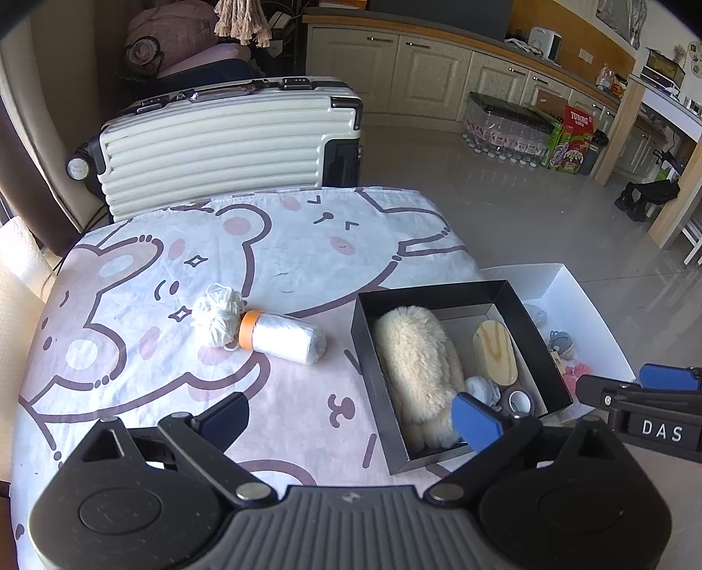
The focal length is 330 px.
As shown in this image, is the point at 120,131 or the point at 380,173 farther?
the point at 380,173

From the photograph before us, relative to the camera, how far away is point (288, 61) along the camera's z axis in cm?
95.0

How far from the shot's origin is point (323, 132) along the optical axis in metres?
0.486

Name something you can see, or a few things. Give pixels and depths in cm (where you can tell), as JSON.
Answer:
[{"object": "cream fluffy toy", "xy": [412, 351], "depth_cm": 29.5}, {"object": "cream suitcase", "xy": [228, 140], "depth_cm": 45.2}, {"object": "orange band", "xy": [249, 330]}, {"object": "white tray", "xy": [587, 316], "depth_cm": 55.9}, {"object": "white string ball", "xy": [215, 320]}, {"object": "black box", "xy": [366, 347], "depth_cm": 32.4}]

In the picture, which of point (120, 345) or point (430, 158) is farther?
point (430, 158)

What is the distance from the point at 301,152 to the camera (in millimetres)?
507

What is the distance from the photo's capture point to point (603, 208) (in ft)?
3.759

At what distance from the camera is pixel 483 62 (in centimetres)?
103.1

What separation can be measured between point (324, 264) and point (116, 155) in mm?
411

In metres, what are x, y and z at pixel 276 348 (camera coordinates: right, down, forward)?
(-0.077, 0.029, 0.336)

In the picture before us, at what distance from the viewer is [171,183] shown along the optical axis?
47.8 cm

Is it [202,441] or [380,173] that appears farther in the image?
[380,173]

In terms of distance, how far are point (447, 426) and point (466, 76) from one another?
59.38 inches

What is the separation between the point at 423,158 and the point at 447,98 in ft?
1.445

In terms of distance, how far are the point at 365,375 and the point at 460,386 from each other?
0.326 feet

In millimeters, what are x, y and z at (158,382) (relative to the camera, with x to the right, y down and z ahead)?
(-218, 70, 323)

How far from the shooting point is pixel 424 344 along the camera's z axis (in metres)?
0.299

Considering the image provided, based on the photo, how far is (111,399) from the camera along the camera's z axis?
0.302m
